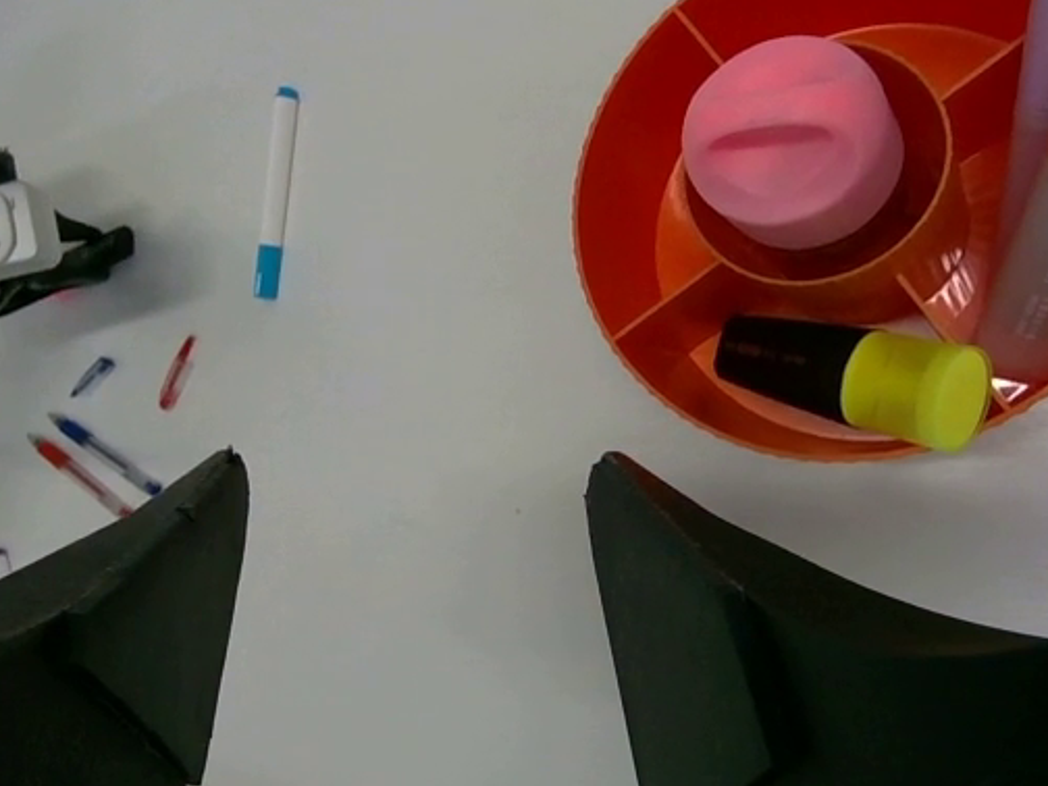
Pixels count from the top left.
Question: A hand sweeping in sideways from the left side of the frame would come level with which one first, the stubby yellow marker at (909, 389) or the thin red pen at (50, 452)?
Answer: The thin red pen

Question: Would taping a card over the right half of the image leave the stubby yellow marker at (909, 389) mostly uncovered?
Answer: No

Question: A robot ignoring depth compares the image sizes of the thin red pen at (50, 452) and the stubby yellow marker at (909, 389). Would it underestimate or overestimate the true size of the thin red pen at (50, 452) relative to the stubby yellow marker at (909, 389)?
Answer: Underestimate

